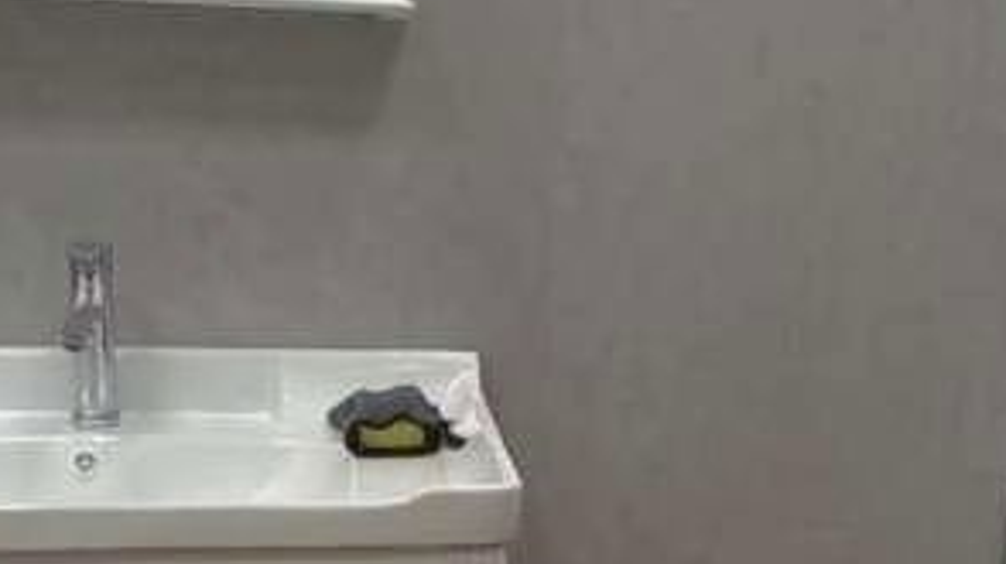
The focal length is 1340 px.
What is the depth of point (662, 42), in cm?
151.0
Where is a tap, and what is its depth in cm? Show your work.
Pixel: (90, 340)
Edge pixels: (83, 243), (91, 424)
Size in the image = sqrt((91 - 83)^2 + (424 - 243)^2) = 181 px
Physical size ≈ 19.0 cm
Distance = focal length * physical size / size in the image = 1340 * 19.0 / 181 = 140.7 cm
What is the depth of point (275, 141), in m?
1.452
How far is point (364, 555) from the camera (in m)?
1.064
